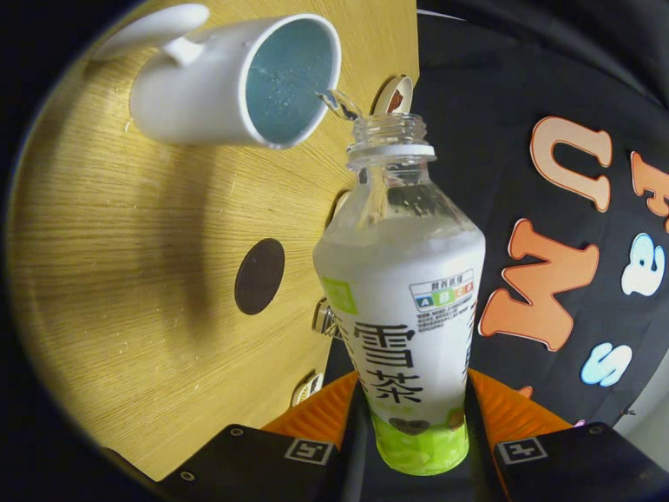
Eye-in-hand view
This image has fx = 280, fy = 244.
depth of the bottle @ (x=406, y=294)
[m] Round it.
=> 0.08 m
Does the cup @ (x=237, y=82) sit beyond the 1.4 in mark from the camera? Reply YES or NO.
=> YES
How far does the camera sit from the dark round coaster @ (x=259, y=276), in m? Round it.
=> 0.37 m
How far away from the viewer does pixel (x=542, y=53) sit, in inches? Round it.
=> 24 in
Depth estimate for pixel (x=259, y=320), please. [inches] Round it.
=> 15 in
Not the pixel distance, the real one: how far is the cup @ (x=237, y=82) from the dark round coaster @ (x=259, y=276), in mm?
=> 314 mm
